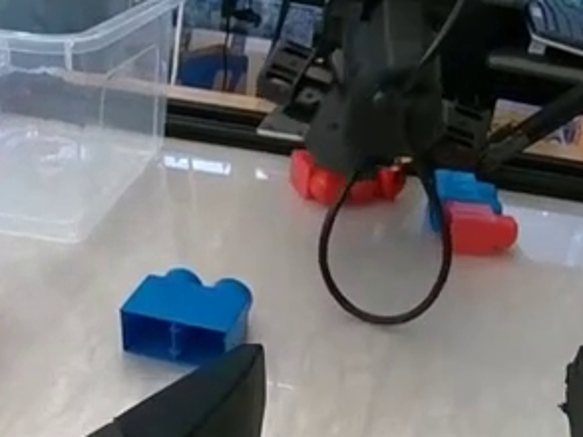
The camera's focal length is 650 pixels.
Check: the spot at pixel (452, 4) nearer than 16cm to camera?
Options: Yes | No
No
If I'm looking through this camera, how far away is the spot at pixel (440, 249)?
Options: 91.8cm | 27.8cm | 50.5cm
50.5cm
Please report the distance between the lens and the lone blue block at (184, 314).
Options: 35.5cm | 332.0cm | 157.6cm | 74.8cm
35.5cm
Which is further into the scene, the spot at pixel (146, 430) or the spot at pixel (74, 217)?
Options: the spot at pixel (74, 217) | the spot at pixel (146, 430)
the spot at pixel (74, 217)
